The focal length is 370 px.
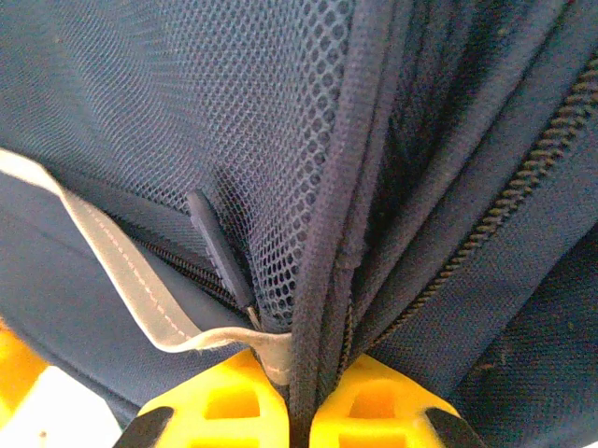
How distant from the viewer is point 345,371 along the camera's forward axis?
0.249 feet

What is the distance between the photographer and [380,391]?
71mm

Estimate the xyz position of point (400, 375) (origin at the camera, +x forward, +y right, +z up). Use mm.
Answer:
(75, 21, -32)

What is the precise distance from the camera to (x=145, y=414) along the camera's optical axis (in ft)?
0.199

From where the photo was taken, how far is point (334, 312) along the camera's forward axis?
66 millimetres

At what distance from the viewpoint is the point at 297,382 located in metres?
0.070

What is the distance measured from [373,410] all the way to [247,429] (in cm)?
2.6

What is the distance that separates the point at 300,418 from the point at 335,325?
20mm

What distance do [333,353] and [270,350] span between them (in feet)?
0.041

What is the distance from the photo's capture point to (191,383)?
2.79 inches

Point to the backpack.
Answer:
(169, 112)

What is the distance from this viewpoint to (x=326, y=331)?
0.067 m

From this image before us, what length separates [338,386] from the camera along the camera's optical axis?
0.071 meters

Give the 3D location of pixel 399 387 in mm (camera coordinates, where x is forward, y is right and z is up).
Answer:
(70, 19, -32)
